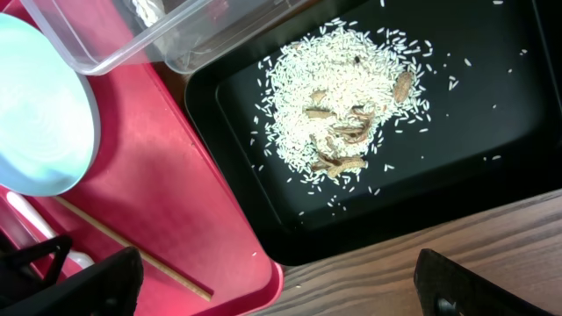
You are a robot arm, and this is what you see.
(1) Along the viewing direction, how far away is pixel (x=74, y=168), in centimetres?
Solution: 30.8
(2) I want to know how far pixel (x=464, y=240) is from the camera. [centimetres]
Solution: 25.6
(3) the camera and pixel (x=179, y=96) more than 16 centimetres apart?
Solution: Yes.
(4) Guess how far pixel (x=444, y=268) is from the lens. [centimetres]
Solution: 7.9
